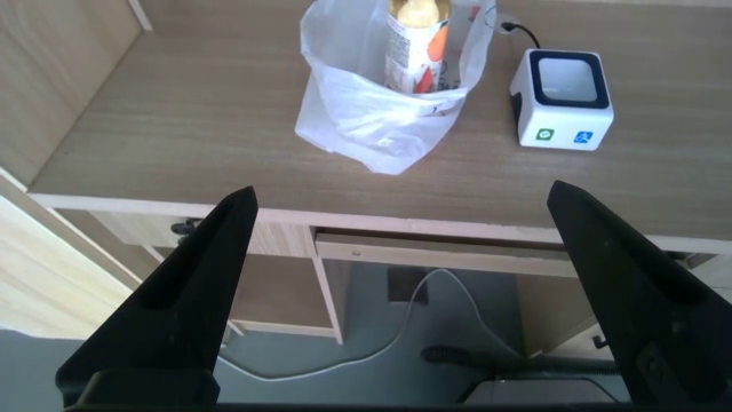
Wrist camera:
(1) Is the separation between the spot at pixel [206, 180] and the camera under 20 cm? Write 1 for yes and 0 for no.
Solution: 0
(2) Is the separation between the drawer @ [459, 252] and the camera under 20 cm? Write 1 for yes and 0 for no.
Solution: 0
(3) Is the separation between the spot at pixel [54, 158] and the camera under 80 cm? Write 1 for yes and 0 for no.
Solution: 1
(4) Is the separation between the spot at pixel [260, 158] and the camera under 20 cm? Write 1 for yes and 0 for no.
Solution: 0
